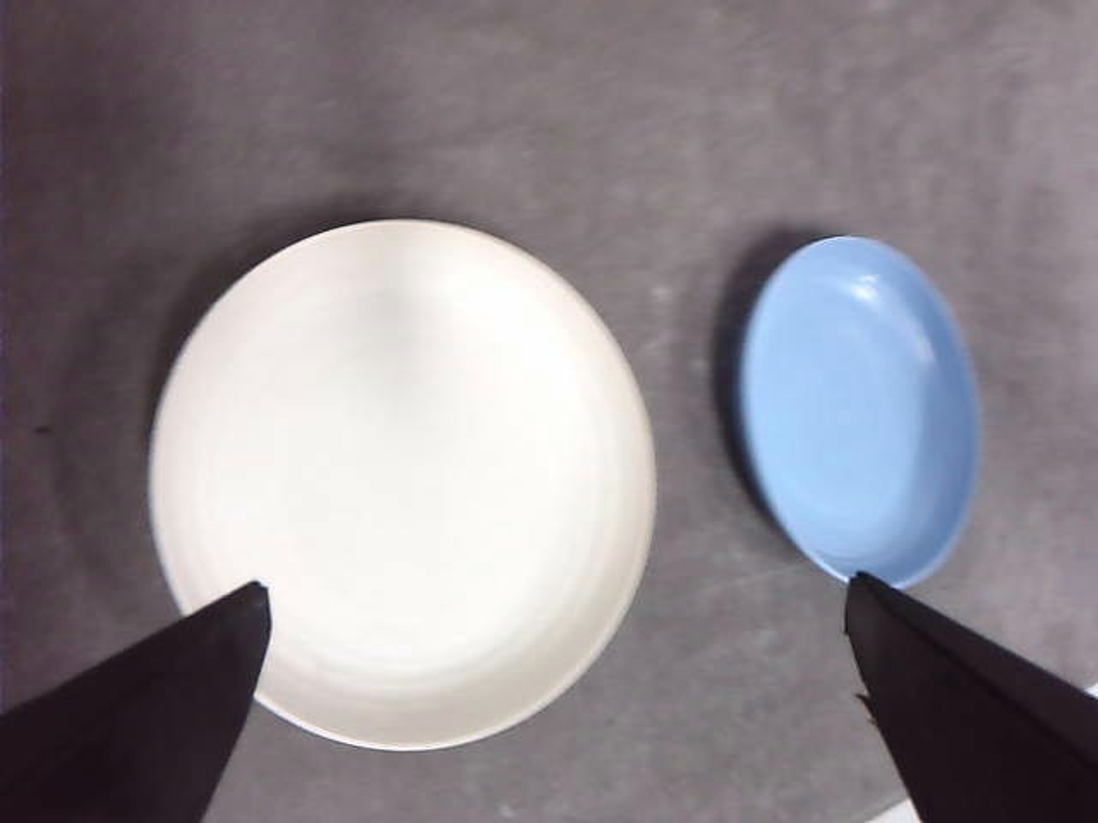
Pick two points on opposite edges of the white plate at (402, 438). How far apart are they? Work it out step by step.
True size: about 20.6 cm
Edge pixels: (237, 282), (573, 679)
Apparent size = sqrt((573 - 237)^2 + (679 - 282)^2) = 520 px
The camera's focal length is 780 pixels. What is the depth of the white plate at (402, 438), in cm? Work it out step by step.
Depth = focal length * true size / apparent size = 780 * 20.6 / 520 = 30.9 cm
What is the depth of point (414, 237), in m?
0.314
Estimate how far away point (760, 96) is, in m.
0.462
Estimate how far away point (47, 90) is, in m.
0.270
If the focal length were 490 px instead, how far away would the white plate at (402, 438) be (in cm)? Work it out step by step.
Depth = focal length * true size / apparent size = 490 * 20.6 / 520 = 19.4 cm
